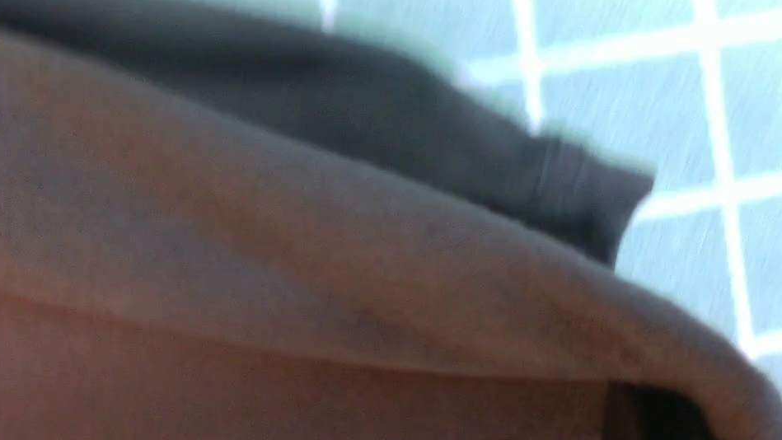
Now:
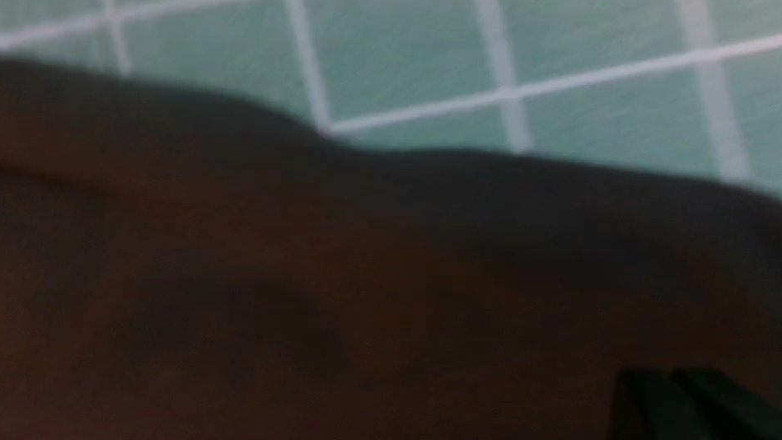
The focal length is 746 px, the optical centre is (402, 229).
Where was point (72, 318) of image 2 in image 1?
out of view
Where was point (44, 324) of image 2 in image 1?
out of view
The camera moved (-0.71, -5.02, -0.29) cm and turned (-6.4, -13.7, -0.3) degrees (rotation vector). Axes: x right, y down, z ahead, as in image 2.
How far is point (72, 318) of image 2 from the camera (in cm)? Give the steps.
In image 1: out of view, so can't triangulate
Depth by eye ≈ 18.6 cm
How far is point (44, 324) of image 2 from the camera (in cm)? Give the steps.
In image 1: out of view, so can't triangulate
Depth by eye ≈ 18.6 cm
